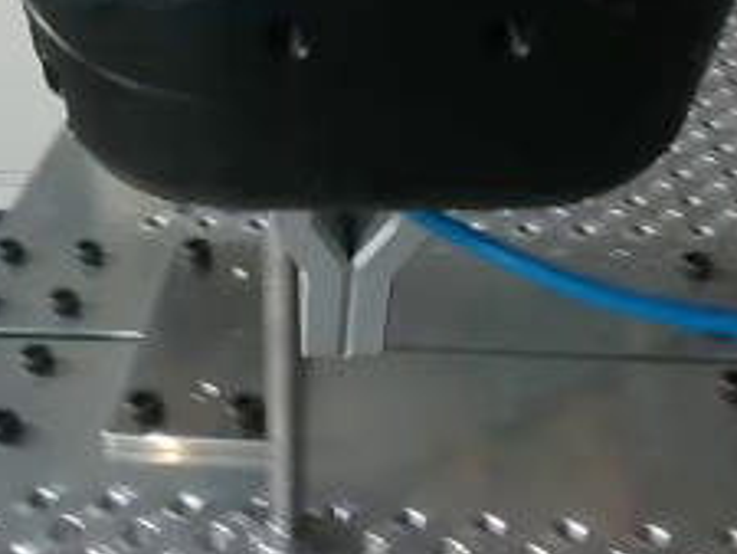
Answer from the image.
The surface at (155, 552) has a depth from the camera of 0.252 meters.
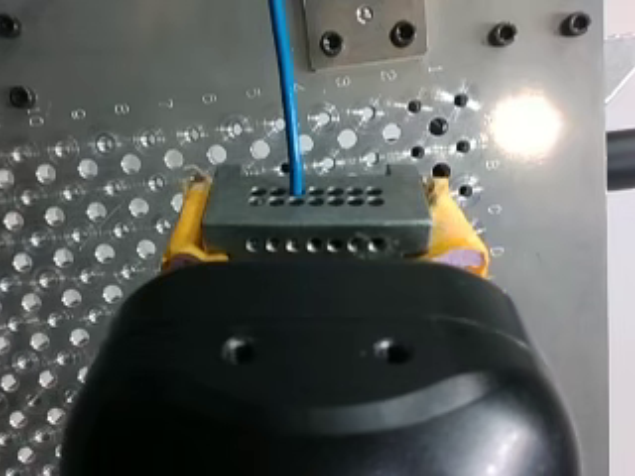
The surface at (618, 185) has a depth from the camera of 0.301 meters.
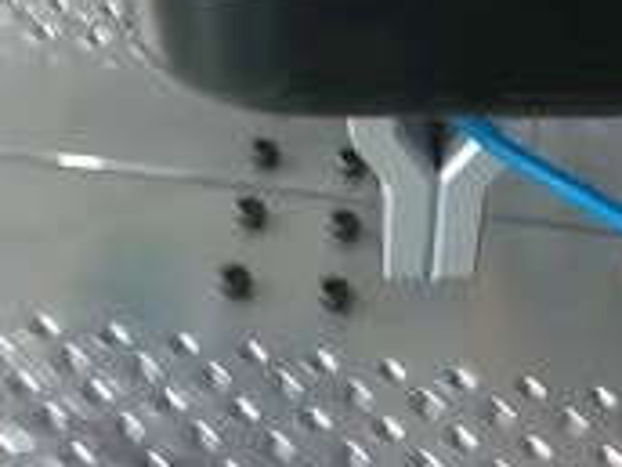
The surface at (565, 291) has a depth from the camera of 0.340 meters.
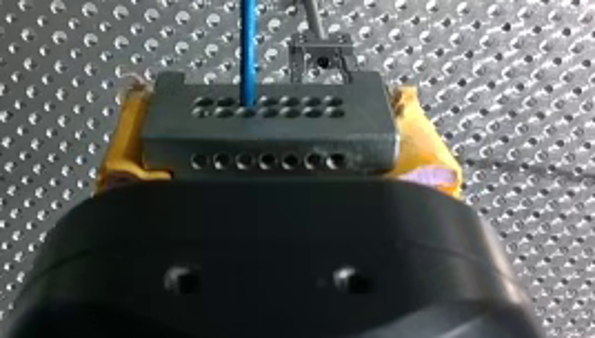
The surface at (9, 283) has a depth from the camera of 0.524 meters.
